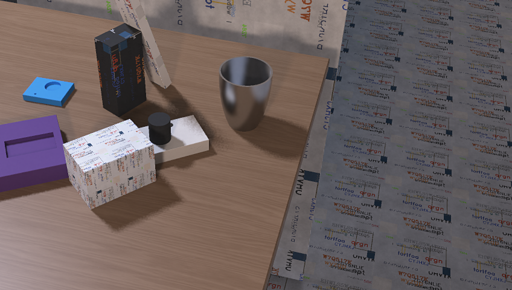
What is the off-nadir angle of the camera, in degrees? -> 49 degrees
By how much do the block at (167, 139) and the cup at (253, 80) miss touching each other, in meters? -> 0.05 metres
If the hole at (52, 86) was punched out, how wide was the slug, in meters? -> 0.03 metres
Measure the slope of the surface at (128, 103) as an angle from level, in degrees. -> 90 degrees
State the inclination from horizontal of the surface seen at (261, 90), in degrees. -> 89 degrees
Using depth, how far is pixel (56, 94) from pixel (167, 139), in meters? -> 0.25 metres
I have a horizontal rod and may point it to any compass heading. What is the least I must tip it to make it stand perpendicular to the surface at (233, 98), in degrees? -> 4 degrees
